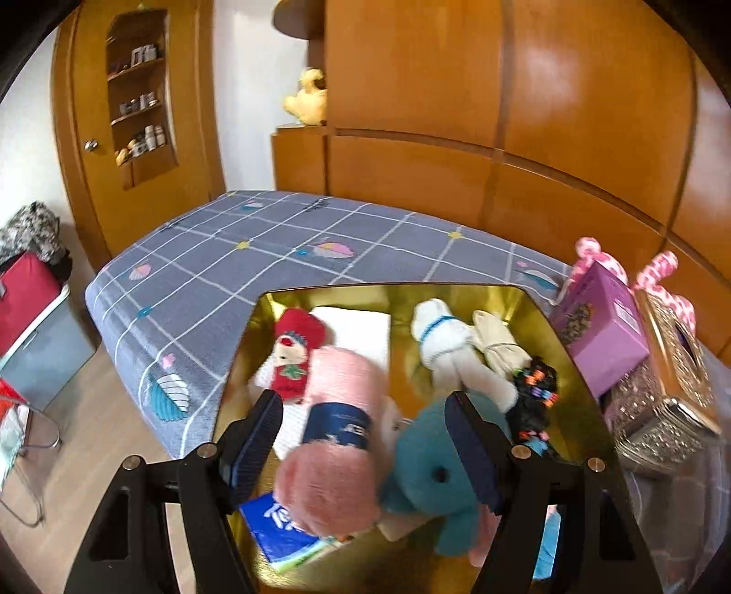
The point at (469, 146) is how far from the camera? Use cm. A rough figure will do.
42 cm
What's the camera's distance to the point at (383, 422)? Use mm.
175 mm
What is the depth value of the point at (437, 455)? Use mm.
121 mm
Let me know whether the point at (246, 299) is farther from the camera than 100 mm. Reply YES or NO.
YES
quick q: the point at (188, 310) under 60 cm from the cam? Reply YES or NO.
YES
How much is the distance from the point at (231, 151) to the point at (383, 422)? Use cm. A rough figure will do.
182 cm
